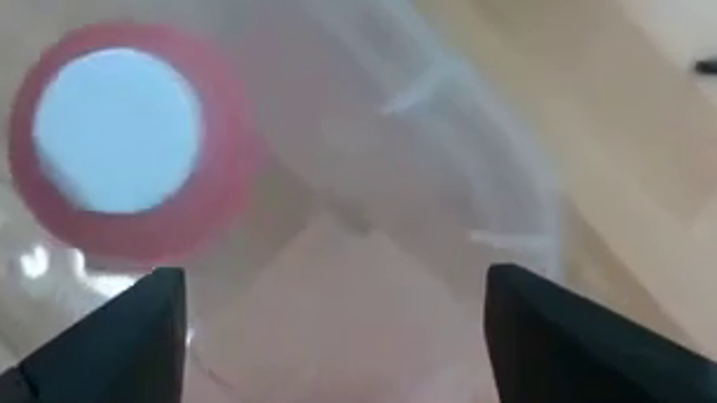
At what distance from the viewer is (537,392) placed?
93 millimetres

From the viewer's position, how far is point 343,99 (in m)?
0.299

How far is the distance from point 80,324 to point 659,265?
29.1 centimetres

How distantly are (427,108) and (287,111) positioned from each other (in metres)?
0.144

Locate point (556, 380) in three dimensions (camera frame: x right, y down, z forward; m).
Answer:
(0.022, 0.020, 0.089)

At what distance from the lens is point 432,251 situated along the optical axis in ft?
1.014

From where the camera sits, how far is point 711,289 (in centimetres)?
33.3

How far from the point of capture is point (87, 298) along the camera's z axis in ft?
0.928

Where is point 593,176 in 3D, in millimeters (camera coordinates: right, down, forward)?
(94, -10, 321)

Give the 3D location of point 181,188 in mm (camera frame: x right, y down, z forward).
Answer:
(-31, -2, 129)

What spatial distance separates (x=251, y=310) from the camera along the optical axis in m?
0.295

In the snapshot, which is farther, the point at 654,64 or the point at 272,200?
the point at 654,64

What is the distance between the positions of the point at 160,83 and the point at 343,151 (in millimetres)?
177

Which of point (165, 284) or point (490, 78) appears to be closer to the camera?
point (165, 284)

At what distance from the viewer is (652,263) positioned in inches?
12.90

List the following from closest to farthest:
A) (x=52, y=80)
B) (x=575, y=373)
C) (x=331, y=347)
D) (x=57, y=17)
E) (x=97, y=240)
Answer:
(x=575, y=373) < (x=52, y=80) < (x=97, y=240) < (x=57, y=17) < (x=331, y=347)

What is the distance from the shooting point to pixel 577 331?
86mm

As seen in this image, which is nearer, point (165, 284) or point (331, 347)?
point (165, 284)

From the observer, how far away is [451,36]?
307 mm

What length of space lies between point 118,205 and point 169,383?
0.143 feet

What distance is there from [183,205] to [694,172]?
0.257 metres

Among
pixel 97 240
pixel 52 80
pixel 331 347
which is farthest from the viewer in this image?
pixel 331 347

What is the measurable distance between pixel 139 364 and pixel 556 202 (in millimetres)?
263
